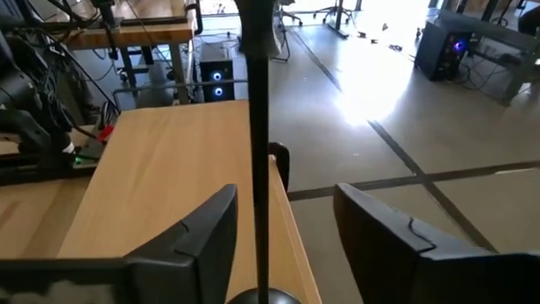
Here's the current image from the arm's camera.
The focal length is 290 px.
Operator: Now determine: the spot at <381, 43> or the spot at <485, 23>, which is farther from the camera? Answer in a sentence.
Robot: Of the spot at <381, 43> and the spot at <485, 23>, the one farther from the camera is the spot at <381, 43>.
Operator: Guess how far the spot at <443, 25> is from the lens. Answer in a sentence.
Robot: The estimated depth of the spot at <443, 25> from the camera is 9.1ft.
Operator: I'd like the distance from the camera to the spot at <329, 198>. Tell me briefly.
Robot: The depth of the spot at <329, 198> is 5.3ft.
Operator: What's the distance to the spot at <522, 24> from the camera position? Answer in a sentence.
Robot: Along the camera's viewing axis, the spot at <522, 24> is 7.8ft out.
Operator: At what distance from the camera does the spot at <536, 201> appear? Answer in a sentence.
Robot: In camera coordinates, the spot at <536, 201> has a depth of 5.2ft.
Operator: If I'm looking through this camera, how far away is the spot at <327, 17>? Tell me briefly.
Robot: The spot at <327, 17> appears at a camera distance of 15.2ft.
Operator: Find the real distance, not the image one, between the spot at <485, 23> and the spot at <443, 25>. Answer in a sentence.
Robot: From the spot at <485, 23> to the spot at <443, 25> it is 1.1ft.
